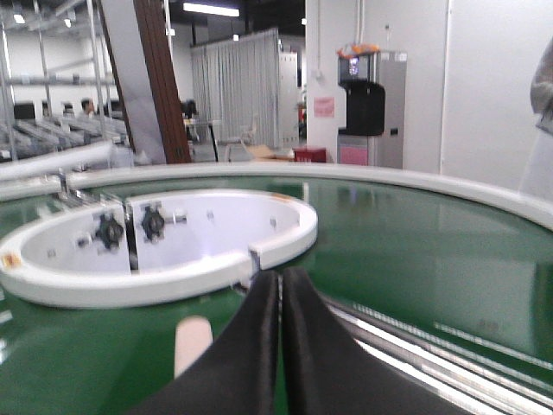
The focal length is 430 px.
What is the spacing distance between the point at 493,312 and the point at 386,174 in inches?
38.57

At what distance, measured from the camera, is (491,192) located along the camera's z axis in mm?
1142

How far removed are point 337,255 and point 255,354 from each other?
76.0cm

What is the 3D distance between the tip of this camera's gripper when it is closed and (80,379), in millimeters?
449

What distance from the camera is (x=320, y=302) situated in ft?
0.31

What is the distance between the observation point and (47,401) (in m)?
0.44

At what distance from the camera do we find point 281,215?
1.07 meters

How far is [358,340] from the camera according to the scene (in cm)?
53.5

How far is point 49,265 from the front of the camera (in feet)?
2.93

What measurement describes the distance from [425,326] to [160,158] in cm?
179.6

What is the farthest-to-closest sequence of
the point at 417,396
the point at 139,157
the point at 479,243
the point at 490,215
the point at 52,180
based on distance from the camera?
the point at 139,157
the point at 52,180
the point at 490,215
the point at 479,243
the point at 417,396

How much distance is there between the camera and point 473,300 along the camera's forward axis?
625 millimetres

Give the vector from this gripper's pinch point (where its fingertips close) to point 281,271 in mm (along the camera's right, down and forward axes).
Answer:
(5, 104, 620)

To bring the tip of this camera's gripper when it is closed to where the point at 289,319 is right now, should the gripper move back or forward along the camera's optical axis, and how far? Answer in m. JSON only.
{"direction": "back", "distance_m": 0.025}

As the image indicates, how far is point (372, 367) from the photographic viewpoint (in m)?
0.07

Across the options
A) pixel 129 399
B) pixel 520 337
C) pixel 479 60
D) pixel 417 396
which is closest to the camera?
pixel 417 396

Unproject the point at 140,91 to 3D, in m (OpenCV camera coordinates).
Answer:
(-0.668, -0.498, 2.078)

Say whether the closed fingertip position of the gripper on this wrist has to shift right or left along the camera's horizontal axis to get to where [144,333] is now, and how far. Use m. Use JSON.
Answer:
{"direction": "left", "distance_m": 0.174}

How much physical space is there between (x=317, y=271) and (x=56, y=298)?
0.41m

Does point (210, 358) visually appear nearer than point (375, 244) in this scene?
Yes

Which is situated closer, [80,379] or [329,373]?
[329,373]

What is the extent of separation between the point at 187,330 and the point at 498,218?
0.84 metres

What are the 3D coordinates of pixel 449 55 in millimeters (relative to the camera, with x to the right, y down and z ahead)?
(1305, -1056, 3292)

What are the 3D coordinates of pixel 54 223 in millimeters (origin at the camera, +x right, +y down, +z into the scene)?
(-489, 64, 942)

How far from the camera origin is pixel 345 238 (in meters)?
0.91

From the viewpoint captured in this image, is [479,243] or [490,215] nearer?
[479,243]

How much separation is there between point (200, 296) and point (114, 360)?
175 mm
